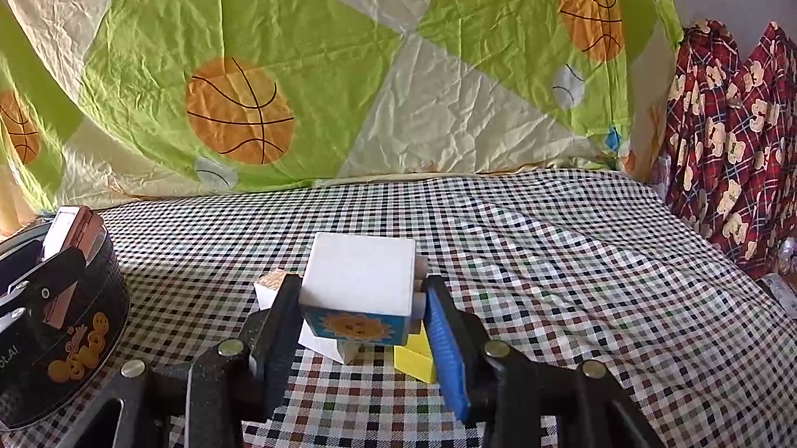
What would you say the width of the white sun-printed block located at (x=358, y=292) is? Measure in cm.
4.0 centimetres

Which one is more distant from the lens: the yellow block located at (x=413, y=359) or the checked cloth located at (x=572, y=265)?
The checked cloth

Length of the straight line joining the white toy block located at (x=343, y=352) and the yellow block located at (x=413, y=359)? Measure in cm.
4.6 centimetres

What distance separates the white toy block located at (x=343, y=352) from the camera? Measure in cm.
19.9 centimetres

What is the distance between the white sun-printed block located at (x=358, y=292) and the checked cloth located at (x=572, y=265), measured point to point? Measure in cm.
25.8 centimetres

